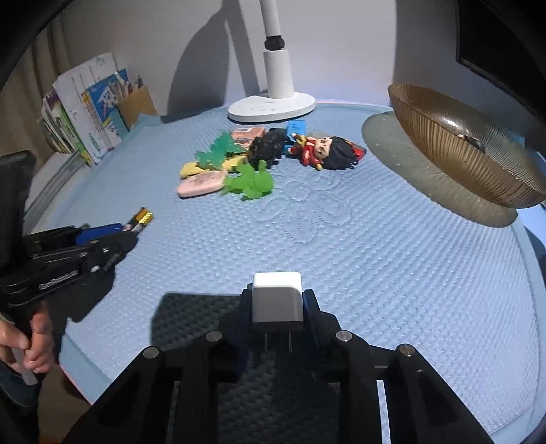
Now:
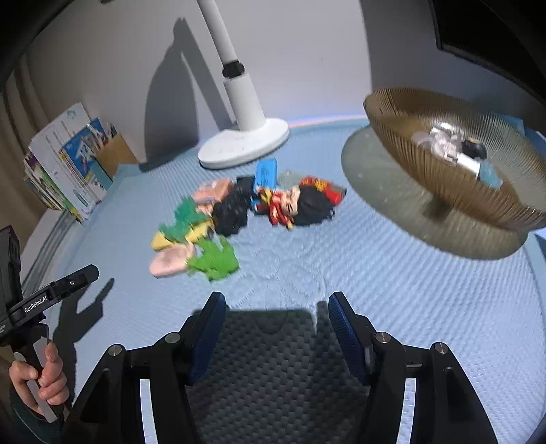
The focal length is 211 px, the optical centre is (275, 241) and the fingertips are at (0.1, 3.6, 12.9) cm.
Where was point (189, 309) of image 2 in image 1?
[219, 222]
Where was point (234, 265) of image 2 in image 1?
[270, 185]
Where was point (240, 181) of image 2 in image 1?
[272, 131]
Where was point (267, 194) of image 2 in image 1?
[302, 139]
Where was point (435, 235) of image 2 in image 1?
[438, 195]
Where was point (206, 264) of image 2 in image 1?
[242, 183]
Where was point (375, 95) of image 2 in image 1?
[397, 87]
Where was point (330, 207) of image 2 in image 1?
[354, 158]
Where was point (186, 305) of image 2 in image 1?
[216, 220]
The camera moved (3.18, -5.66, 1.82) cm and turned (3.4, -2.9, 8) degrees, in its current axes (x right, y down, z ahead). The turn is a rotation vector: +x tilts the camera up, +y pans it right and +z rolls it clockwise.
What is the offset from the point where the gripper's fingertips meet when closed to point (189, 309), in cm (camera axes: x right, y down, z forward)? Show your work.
Same point in image 1: (219, 222)
Lens distortion: too large to triangulate
Depth by eye ≈ 16.2 cm
Right of the camera ≈ -7.3 cm
Down from the camera ≈ 5.7 cm
From the fingertips = (right, down, depth) - fingertips = (-7.3, 5.7, 16.2) - (0.1, 3.6, 12.9) = (-7.4, 2.1, 3.3) cm
Between the fingers? no
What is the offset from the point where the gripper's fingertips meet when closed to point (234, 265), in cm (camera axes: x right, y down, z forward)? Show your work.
Same point in image 1: (270, 185)
Lens distortion: small
Without the rotation = (270, 185) rotated by (-3.4, 2.9, -8) degrees = (274, 199)
Disparity in y = 199 - 265 = -66 px
Pixels from centre = 199 - 241 = -42 px
Depth = (focal length × move down - pixels from centre × move ahead) / disparity = (211 × (-5.66) - (-42) × 1.82) / (-66) = (-1194.26 - (-76.44)) / (-66) = -1117.82 / (-66) = 16.9 cm
Right of the camera = (x - centre x) × depth / focal length = (234 - 275) × 16.9 / 211 = -3.3 cm
Down from the camera = (y - centre y) × depth / focal length = (265 - 241) × 16.9 / 211 = 1.9 cm
From the fingertips = (right, down, depth) - fingertips = (-3.3, 1.9, 16.9) - (0.1, 3.6, 12.9) = (-3.4, -1.7, 4.0) cm
Between the fingers? no
